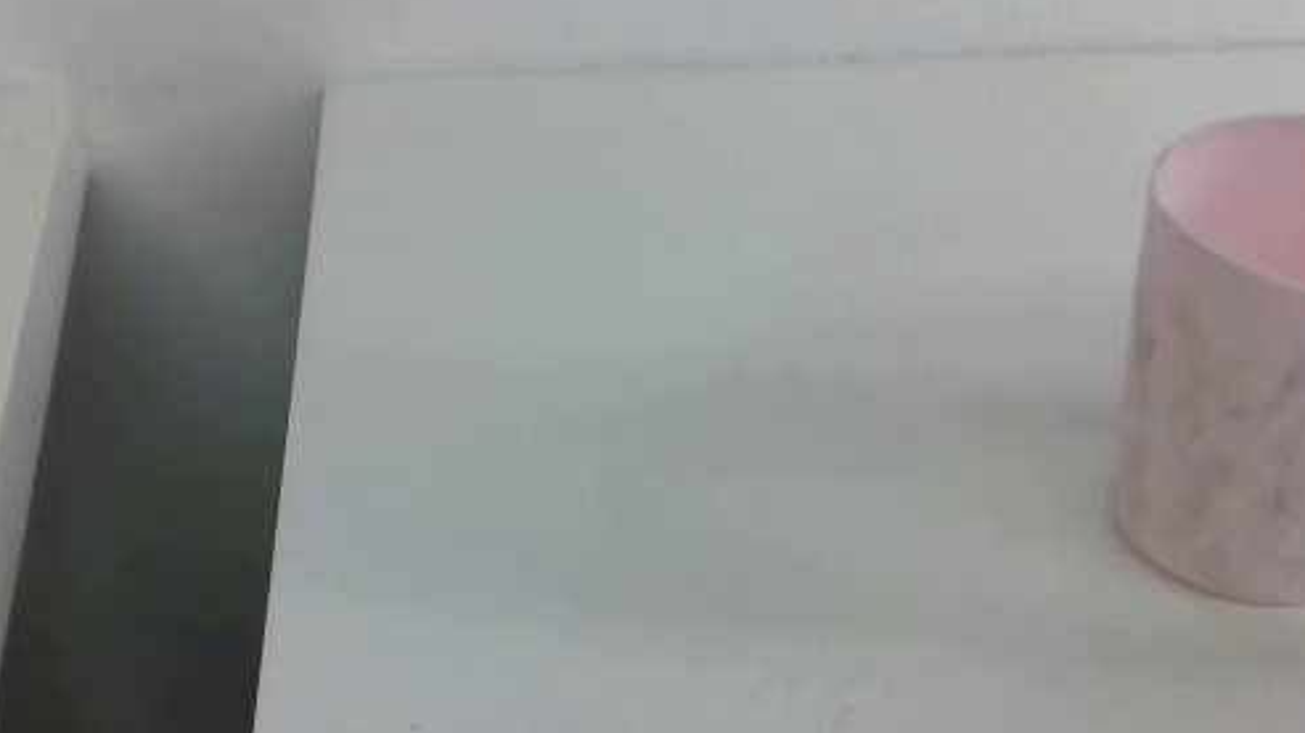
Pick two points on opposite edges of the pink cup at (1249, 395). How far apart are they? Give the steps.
Physical size ~ 10.3 cm
Edges: (1249, 117), (1249, 602)
Apparent size = 602 - 117 = 485 px
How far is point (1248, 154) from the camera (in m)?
0.343
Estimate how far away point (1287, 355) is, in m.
0.303
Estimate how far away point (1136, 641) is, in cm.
34.5
